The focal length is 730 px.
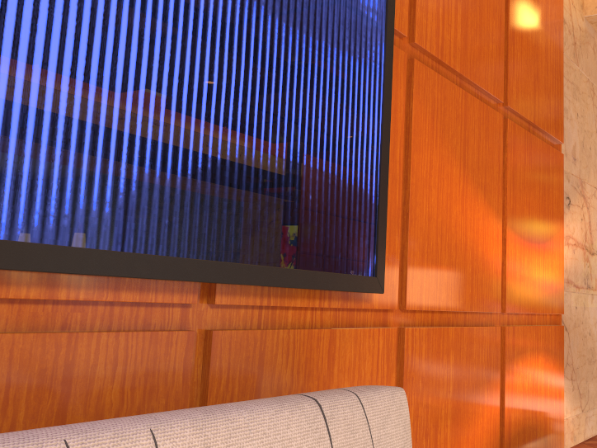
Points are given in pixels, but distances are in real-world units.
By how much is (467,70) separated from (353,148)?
0.92 metres

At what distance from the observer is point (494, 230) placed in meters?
2.66

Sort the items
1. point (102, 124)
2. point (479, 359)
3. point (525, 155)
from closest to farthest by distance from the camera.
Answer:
point (102, 124) < point (479, 359) < point (525, 155)

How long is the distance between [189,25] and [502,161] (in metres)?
1.73

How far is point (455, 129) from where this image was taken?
7.88 feet

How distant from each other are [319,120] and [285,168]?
177 mm

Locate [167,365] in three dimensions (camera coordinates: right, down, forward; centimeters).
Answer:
(-24, 25, 135)

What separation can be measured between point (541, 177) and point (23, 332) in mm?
2505

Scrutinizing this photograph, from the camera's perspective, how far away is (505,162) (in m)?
2.80

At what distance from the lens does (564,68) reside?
11.9 ft

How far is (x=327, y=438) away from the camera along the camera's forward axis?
50.8 inches

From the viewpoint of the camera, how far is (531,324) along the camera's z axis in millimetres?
3035

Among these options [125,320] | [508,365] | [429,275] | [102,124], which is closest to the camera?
[102,124]

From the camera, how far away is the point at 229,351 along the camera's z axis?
4.89ft

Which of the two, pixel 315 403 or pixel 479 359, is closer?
pixel 315 403

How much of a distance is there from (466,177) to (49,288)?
1640 mm

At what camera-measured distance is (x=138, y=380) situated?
1.30 metres

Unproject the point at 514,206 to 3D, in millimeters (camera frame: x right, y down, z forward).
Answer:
(853, -68, 2847)

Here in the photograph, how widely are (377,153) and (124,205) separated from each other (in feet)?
2.76

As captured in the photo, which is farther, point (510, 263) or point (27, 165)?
point (510, 263)

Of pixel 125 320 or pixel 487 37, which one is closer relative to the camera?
pixel 125 320

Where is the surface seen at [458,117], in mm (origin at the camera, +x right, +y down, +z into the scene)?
(541, -358, 2425)

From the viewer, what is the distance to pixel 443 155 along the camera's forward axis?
2.32 meters
